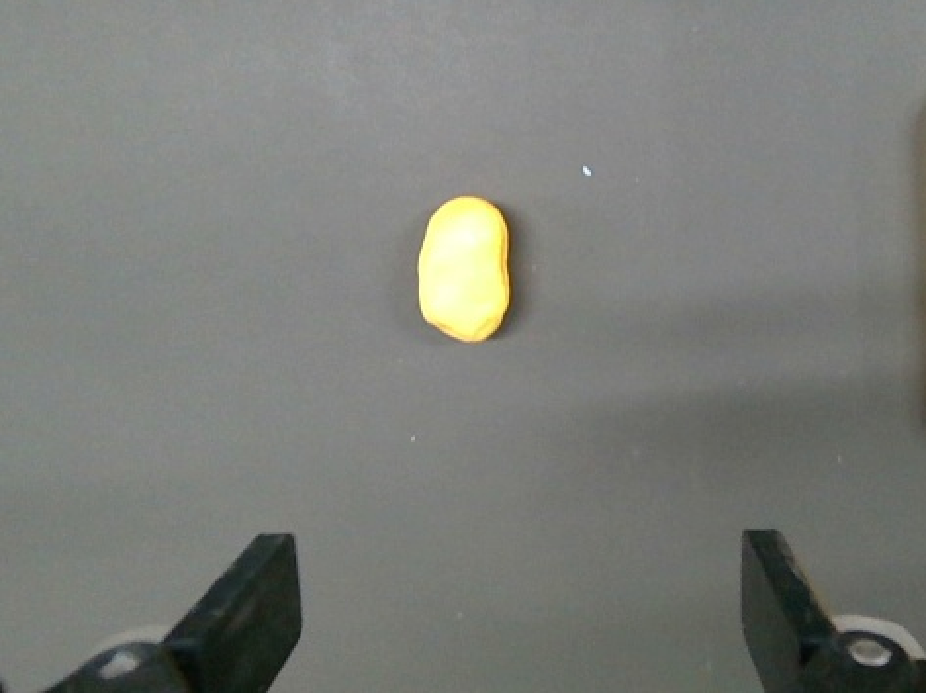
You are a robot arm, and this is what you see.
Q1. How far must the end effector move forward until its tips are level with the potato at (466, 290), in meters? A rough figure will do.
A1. Counting only the direction the gripper points, the potato at (466, 290) is ahead of the jaw tips by 0.32m.

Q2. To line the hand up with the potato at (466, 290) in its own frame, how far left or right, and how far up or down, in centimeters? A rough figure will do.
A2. In the gripper's own frame, pointing the fingers straight at the potato at (466, 290) calls for a shift of 5cm to the left and 4cm up.

